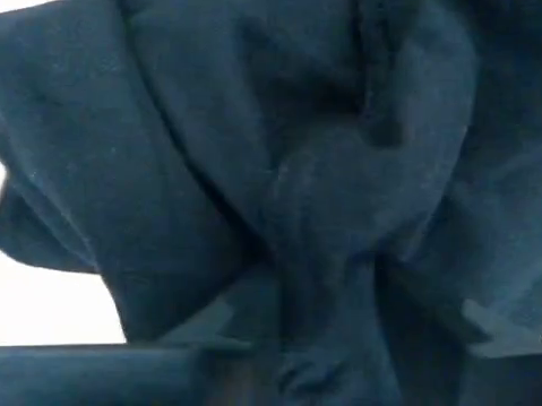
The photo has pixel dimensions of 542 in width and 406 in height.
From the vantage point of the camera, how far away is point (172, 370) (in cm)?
3.6

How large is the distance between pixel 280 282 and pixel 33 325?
116mm

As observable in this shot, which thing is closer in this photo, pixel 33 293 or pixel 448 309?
pixel 448 309

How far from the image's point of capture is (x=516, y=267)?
113 millimetres

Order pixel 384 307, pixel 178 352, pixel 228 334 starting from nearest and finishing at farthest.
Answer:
pixel 178 352, pixel 228 334, pixel 384 307

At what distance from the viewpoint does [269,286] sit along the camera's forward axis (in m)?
0.080

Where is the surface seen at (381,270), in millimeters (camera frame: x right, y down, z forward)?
(30, 18, 96)

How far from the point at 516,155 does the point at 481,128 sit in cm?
1.4

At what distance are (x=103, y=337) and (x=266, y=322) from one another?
11.2 cm

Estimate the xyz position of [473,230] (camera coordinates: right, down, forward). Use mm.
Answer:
(62, 8, 108)

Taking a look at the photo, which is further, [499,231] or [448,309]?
[499,231]

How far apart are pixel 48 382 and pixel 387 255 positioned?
84 millimetres

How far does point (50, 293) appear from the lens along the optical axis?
0.151 metres

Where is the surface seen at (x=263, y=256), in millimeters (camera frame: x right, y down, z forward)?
(-2, 15, 102)

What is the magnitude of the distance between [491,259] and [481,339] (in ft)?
0.205

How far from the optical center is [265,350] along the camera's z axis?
0.236 ft

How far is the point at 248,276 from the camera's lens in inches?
3.37

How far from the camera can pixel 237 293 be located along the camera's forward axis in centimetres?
7.6

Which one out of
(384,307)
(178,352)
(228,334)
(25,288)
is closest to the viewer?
(178,352)

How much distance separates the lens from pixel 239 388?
0.053 m

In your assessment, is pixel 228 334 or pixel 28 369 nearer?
pixel 28 369

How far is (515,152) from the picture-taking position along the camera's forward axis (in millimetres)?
107
